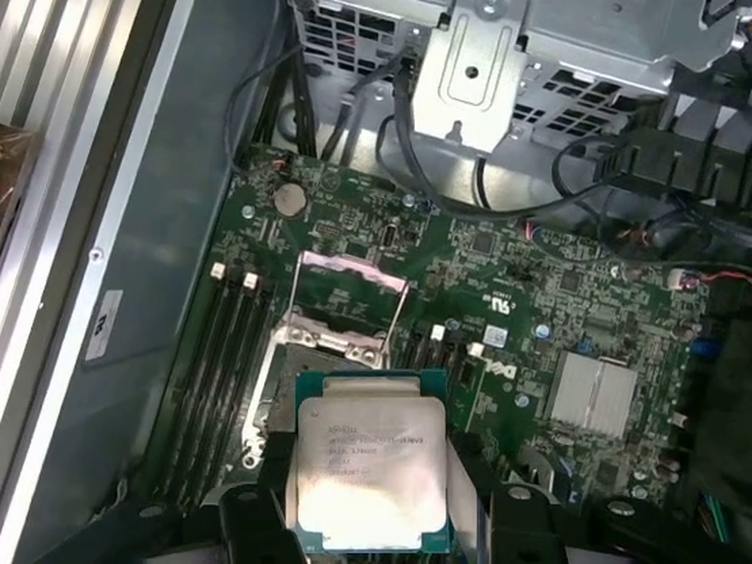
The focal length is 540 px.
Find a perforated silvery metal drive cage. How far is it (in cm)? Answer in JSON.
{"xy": [542, 25], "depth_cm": 26.0}
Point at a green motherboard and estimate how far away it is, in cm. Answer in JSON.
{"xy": [518, 309], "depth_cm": 33.1}
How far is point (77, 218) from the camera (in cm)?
18.8
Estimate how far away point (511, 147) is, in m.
0.35
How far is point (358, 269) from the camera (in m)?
0.33
